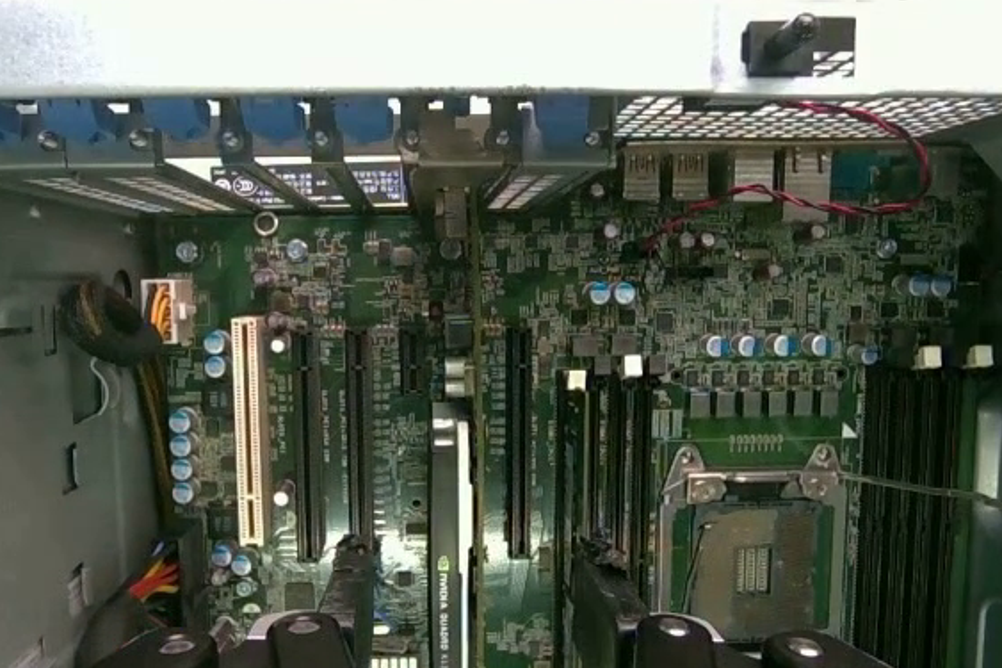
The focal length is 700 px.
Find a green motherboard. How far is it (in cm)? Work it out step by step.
Pixel: (611, 367)
Edge pixels: (193, 492), (862, 445)
Size in the image = sqrt((862 - 193)^2 + (492 - 445)^2) = 671 px
Actual size ≈ 26.6 cm
Distance from the camera = focal length * actual size / size in the image = 700 * 26.6 / 671 = 27.7 cm
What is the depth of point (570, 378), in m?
0.25
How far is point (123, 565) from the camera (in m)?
0.25
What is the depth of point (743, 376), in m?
0.27
